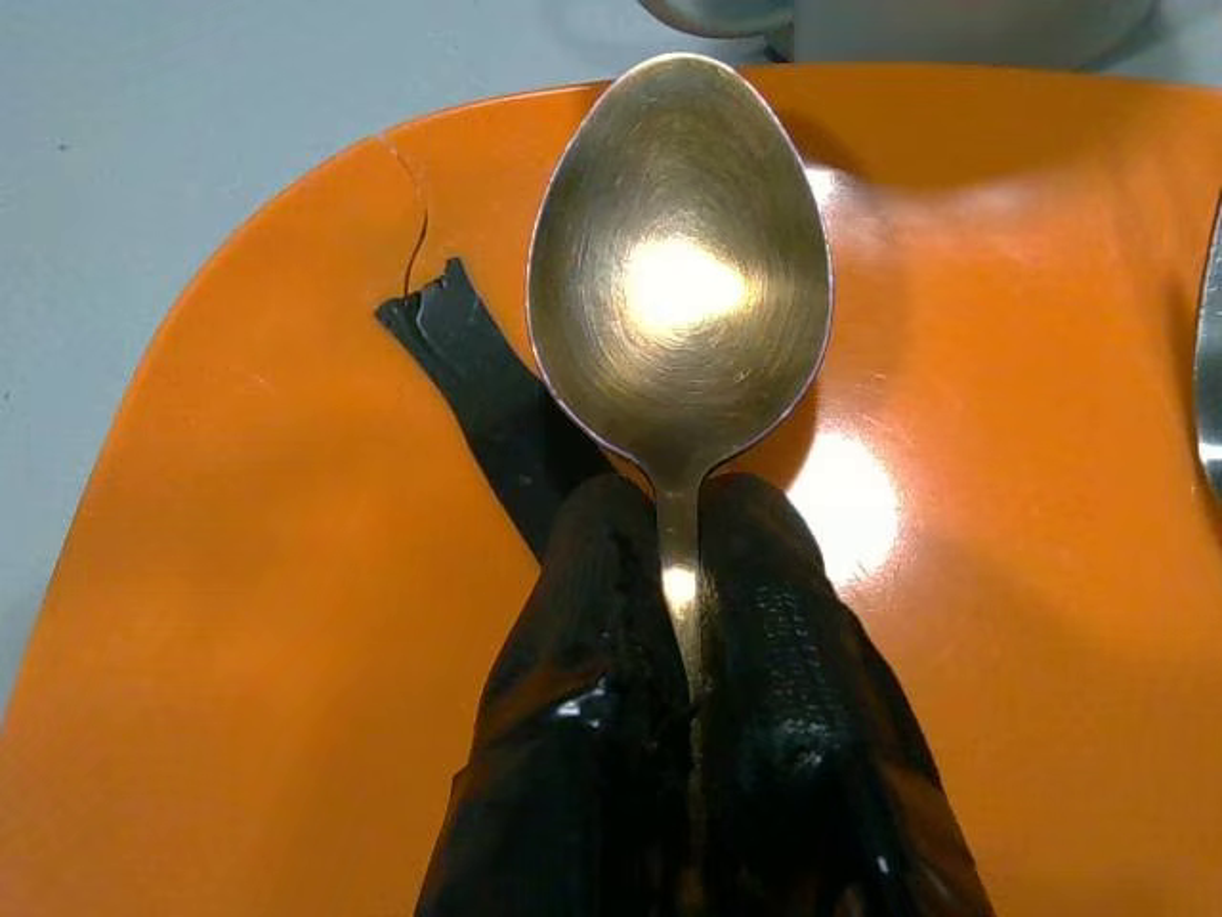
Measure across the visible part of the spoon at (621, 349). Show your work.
Physical size ≈ 3.9 cm
Endpoints: (528, 316), (791, 410)
Size in the image = √((791 - 528)² + (410 - 316)²) = 279 px
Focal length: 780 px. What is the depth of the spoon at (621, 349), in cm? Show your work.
Depth = focal length × physical size / size in the image = 780 × 3.9 / 279 = 10.9 cm
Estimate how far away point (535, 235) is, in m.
0.11
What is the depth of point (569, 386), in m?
0.11
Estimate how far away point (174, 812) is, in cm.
10.0
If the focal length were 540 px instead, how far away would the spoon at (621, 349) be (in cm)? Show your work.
Depth = focal length × physical size / size in the image = 540 × 3.9 / 279 = 7.5 cm
